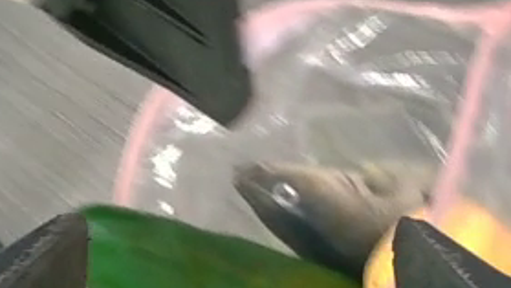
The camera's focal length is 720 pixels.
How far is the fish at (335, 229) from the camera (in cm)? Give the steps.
Physical size ≈ 4.9 cm
Edges: (335, 169), (335, 270)
Apparent size = 270 - 169 = 101 px
Distance = focal length × physical size / apparent size = 720 × 4.9 / 101 = 34.9 cm
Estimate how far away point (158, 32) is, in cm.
25.5
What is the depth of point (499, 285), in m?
0.105
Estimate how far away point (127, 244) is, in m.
0.247
